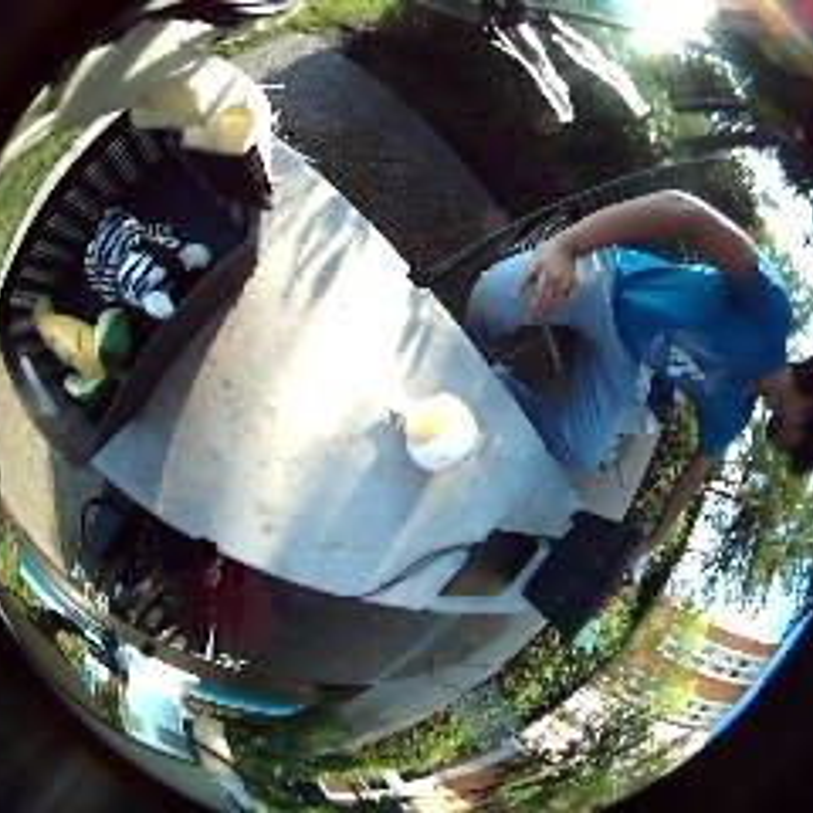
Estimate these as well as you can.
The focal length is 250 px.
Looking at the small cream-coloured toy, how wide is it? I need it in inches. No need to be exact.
4
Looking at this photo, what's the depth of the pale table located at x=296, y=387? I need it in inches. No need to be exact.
14
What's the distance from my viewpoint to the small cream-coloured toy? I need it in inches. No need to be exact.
15
